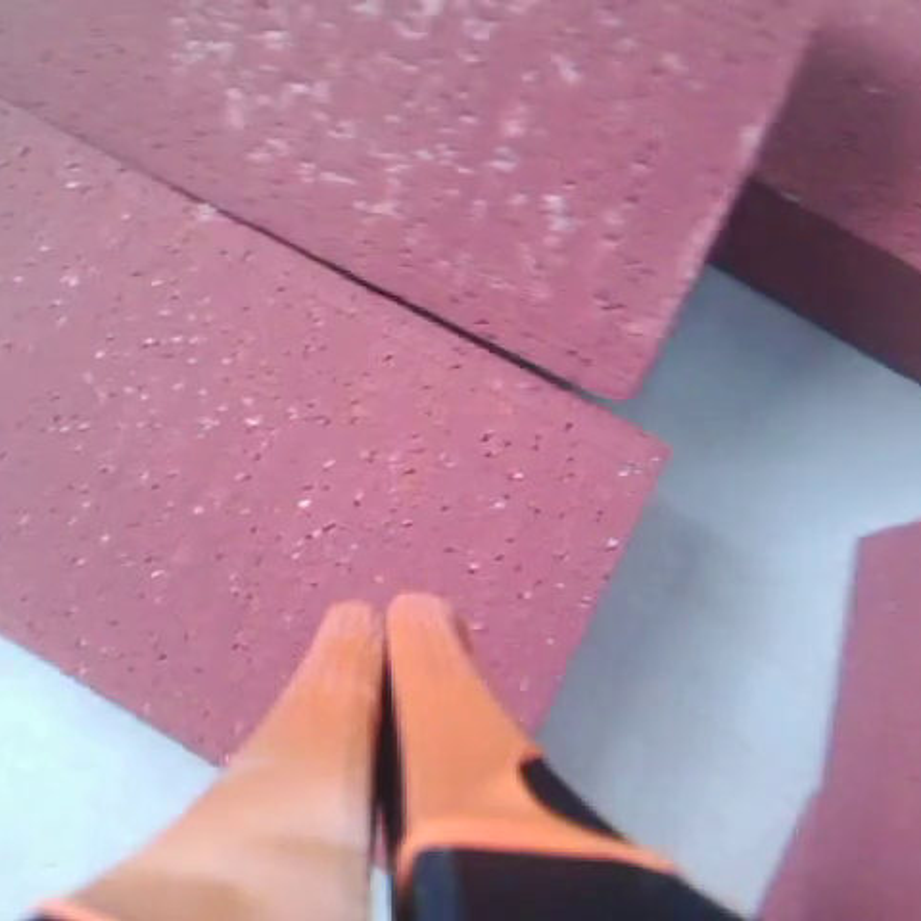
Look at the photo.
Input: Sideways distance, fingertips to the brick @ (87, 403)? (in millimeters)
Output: Left: 72 millimeters.
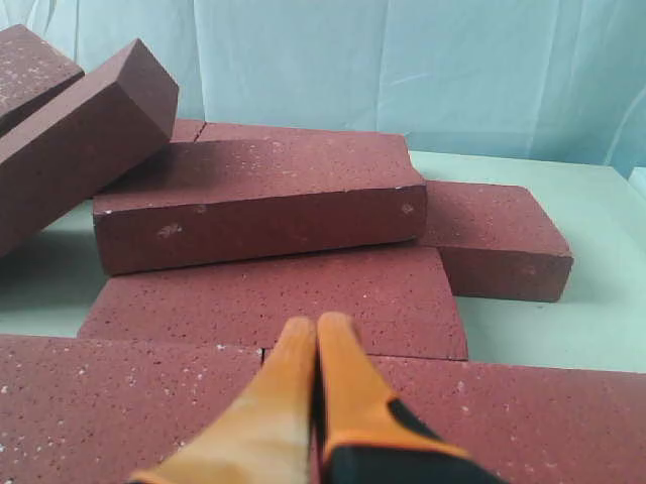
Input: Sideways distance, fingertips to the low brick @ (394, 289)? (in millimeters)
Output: Right: 54 millimeters.
